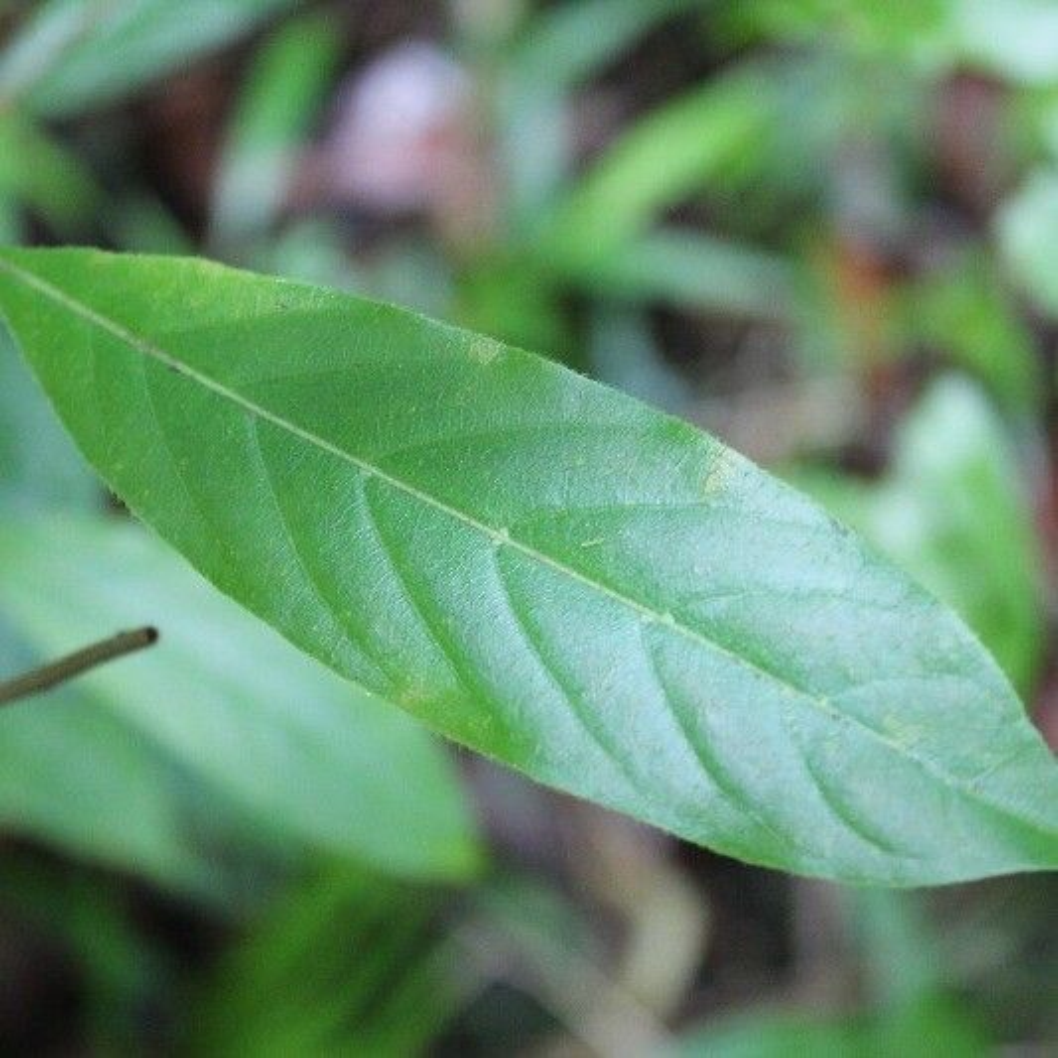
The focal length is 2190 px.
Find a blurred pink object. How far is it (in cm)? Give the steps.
Location: (407, 137)
Endpoints: (407, 44), (407, 211)
Span in pixels = 211 - 44 = 167 px
Actual span ≈ 3.6 cm
Depth = focal length · actual span / span in pixels = 2190 · 3.6 / 167 = 47.2 cm
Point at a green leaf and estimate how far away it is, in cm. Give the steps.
Location: (957, 521)
Endpoints: (910, 417), (1033, 683)
Span in pixels = √((1033 - 910)² + (683 - 417)²) = 293 px
Actual span ≈ 4.9 cm
Depth = focal length · actual span / span in pixels = 2190 · 4.9 / 293 = 36.6 cm
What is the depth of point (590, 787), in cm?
20.4
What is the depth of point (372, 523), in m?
0.209
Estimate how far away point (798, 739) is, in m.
0.205
